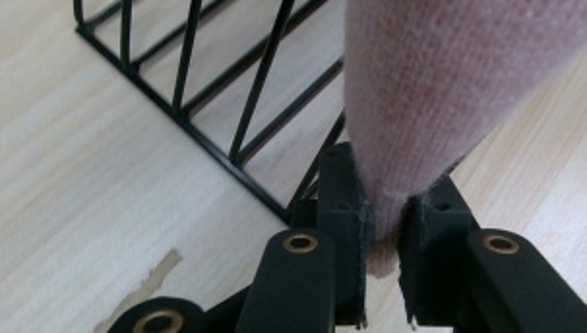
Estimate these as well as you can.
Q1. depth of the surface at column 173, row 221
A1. I'd say 17.1 centimeters.

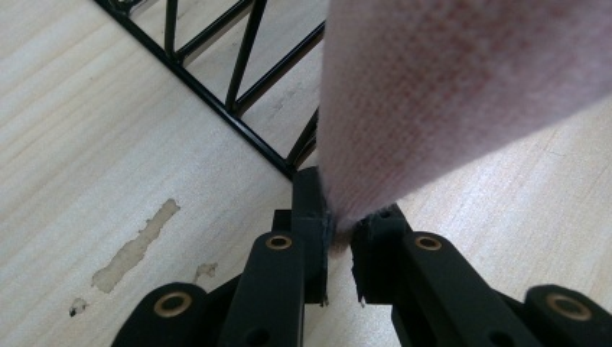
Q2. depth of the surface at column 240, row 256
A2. I'd say 11.6 centimeters.

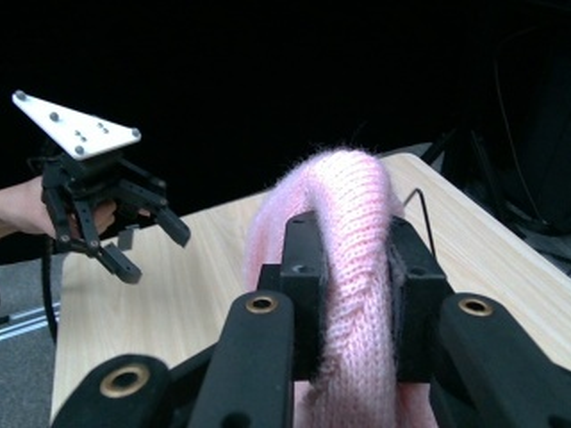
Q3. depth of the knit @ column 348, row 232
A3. I'd say 8.8 centimeters.

